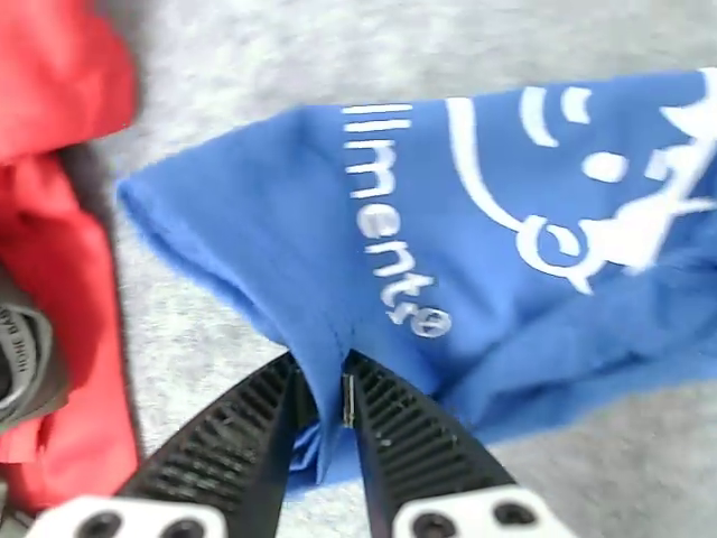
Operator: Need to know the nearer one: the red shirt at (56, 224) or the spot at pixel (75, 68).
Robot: spot at pixel (75, 68)
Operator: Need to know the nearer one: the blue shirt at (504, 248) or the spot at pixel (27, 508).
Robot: blue shirt at (504, 248)
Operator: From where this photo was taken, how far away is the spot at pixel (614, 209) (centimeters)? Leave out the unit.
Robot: 16.3
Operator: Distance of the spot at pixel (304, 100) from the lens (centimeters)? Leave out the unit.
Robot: 17.7
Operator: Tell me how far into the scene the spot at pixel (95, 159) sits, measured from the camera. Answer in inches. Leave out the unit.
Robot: 7.3
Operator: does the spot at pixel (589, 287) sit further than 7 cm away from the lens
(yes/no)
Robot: Yes.
